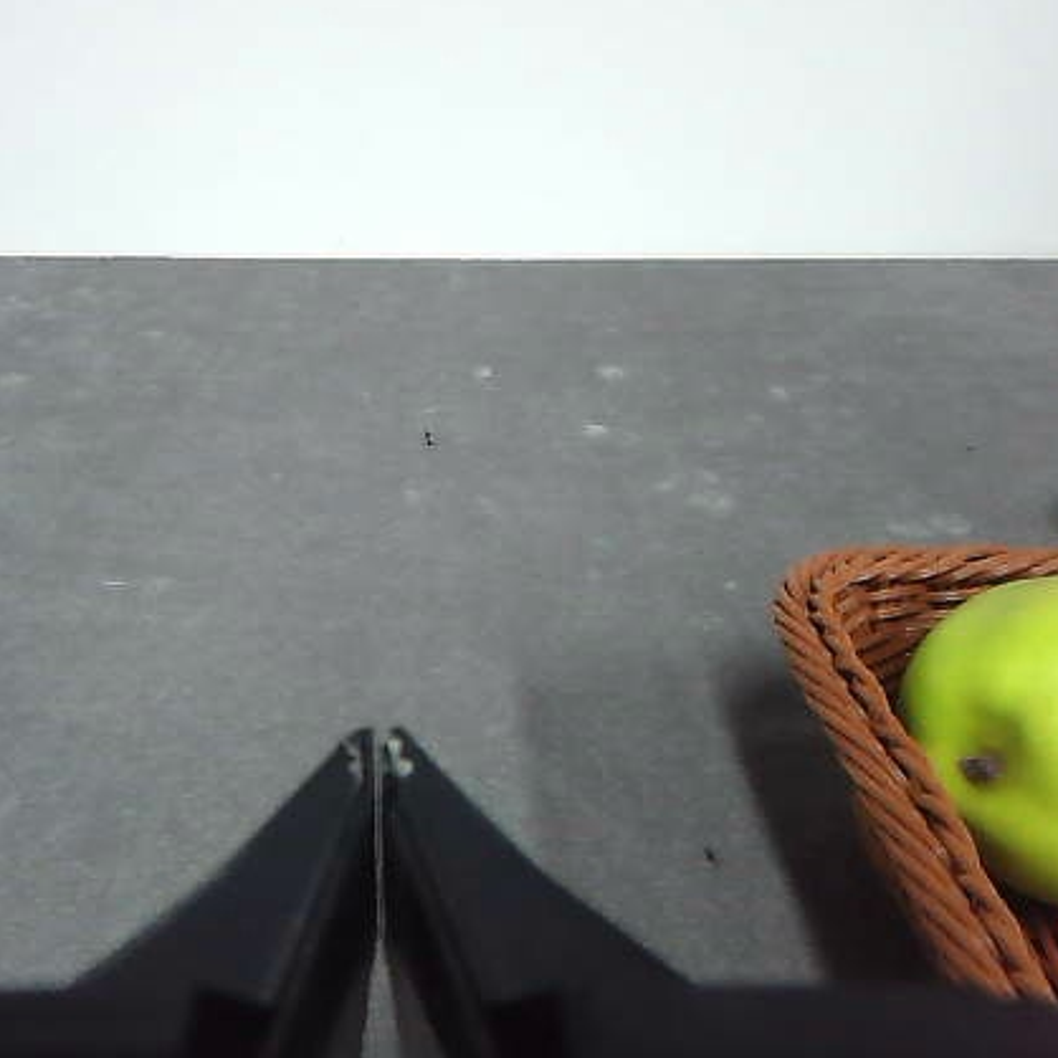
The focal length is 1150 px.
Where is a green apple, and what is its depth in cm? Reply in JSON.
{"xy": [1036, 692], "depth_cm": 23.4}
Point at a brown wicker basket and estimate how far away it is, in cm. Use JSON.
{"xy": [856, 608], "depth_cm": 29.3}
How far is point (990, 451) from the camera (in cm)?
50.3
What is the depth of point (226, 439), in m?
0.517
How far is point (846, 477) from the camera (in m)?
0.482
